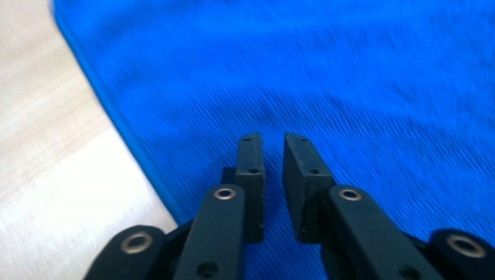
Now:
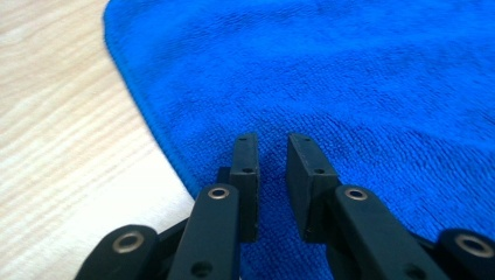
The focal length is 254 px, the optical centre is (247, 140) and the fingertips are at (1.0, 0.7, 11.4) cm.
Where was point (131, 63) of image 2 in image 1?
[80, 37]
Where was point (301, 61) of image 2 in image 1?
[246, 39]
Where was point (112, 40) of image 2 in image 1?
[59, 13]
